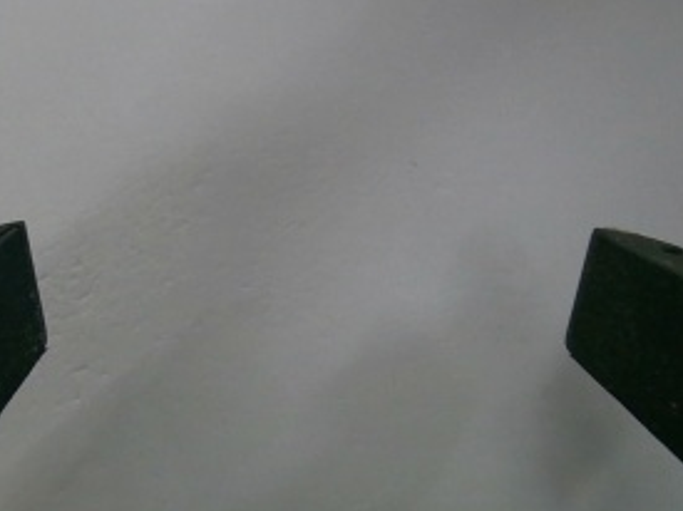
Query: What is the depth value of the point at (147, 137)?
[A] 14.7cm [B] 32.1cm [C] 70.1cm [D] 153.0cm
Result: [A] 14.7cm
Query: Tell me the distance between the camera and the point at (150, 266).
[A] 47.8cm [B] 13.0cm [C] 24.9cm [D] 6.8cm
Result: [B] 13.0cm
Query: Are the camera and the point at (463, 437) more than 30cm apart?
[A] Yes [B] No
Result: [B] No
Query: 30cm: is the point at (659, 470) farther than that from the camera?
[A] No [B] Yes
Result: [A] No
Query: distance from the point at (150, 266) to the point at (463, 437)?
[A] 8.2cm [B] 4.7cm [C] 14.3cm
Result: [A] 8.2cm
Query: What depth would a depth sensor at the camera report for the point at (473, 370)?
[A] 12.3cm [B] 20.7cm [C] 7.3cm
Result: [A] 12.3cm
